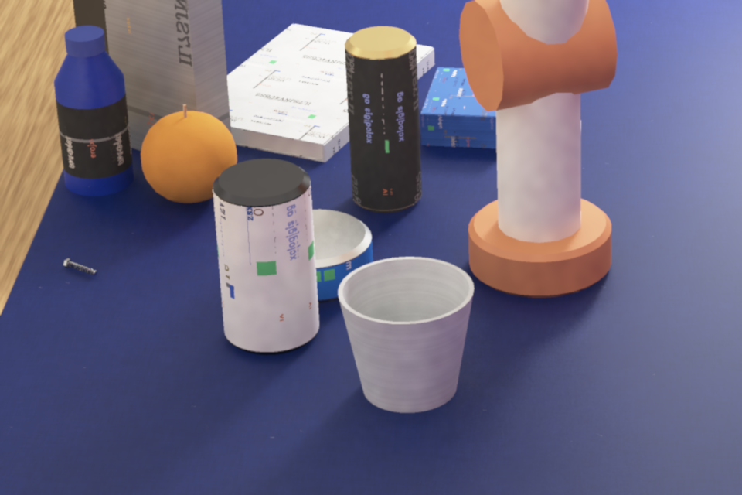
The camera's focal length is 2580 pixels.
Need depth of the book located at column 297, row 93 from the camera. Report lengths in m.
Around 2.11 meters
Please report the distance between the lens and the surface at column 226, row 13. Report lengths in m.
Around 2.30 meters
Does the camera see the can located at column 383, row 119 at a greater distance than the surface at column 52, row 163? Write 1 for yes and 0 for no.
0
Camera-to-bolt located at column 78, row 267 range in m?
Around 1.89 meters
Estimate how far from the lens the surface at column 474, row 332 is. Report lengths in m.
Around 1.79 meters
